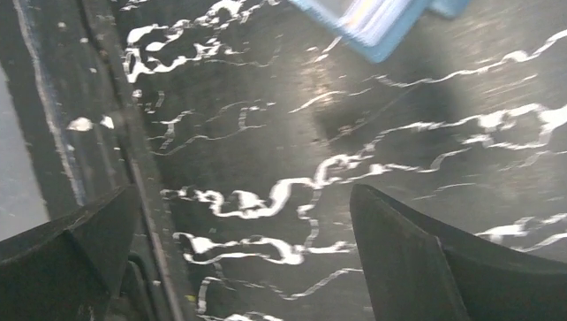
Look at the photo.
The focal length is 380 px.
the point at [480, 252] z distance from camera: 0.082 meters.
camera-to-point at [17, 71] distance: 0.348 meters.
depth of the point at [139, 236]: 0.342 meters.
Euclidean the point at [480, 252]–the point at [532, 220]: 0.179 meters.
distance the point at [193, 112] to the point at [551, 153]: 0.228 meters.
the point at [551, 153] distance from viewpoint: 0.219 meters.
